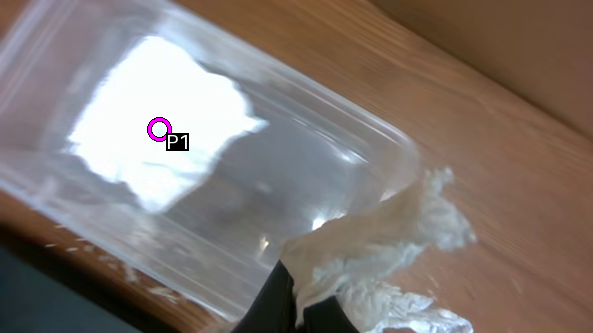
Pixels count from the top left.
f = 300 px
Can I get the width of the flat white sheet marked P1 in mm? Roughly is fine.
around 162 mm
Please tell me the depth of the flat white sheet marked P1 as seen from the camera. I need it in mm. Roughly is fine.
around 327 mm
